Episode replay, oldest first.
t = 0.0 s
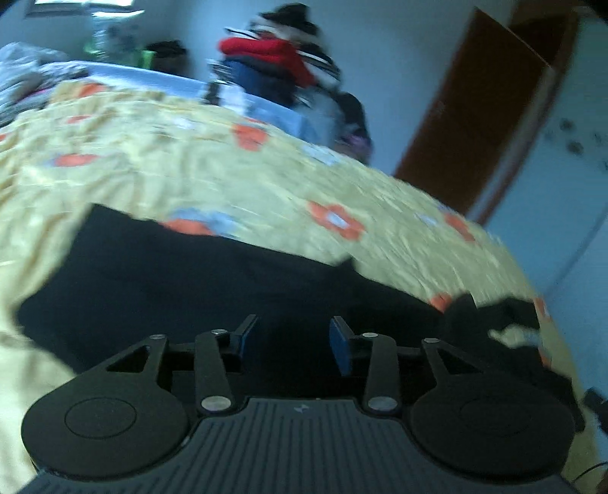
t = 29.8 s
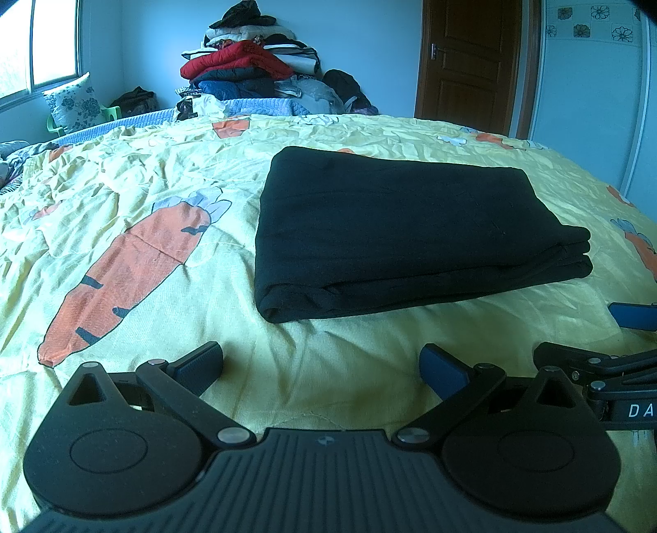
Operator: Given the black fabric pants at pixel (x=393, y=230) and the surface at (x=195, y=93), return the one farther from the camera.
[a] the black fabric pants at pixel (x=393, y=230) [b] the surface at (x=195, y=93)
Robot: b
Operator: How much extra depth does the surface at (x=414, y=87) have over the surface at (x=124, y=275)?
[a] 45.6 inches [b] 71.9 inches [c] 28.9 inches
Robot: b
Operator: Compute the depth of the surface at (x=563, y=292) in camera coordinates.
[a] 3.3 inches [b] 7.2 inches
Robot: b
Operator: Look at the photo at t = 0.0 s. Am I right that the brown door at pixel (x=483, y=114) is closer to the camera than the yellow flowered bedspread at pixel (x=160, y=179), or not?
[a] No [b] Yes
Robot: a
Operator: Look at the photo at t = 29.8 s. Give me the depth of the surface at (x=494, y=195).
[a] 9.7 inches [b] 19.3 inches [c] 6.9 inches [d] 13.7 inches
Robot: a
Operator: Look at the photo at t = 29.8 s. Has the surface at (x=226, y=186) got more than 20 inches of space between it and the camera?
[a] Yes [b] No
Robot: b
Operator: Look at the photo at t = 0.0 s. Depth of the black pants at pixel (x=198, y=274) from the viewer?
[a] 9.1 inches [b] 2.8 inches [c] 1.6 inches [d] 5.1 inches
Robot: a
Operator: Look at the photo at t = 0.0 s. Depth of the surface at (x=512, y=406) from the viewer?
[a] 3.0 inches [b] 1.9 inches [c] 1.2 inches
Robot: b
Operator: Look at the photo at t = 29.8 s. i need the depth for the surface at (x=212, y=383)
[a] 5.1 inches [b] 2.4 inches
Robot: a
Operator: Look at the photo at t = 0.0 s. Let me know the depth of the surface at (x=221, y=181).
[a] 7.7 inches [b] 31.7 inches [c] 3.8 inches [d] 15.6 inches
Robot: d
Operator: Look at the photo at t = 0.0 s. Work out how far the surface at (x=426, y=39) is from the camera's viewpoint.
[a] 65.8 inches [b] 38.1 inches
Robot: a
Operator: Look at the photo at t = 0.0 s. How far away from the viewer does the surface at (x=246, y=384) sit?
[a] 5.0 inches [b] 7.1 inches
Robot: b
